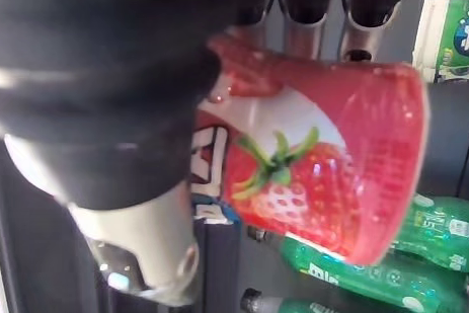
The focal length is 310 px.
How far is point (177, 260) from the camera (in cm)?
8.1
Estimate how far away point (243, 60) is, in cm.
9.5
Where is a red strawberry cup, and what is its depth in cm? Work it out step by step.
Location: (313, 149)
Endpoints: (294, 236), (322, 63)
Apparent span = √((322 − 294)² + (236 − 63)²) = 175 px
True span ≈ 5.3 cm
Depth = focal length × true span / apparent span = 310 × 5.3 / 175 = 9.4 cm
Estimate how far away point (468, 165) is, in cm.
39.9
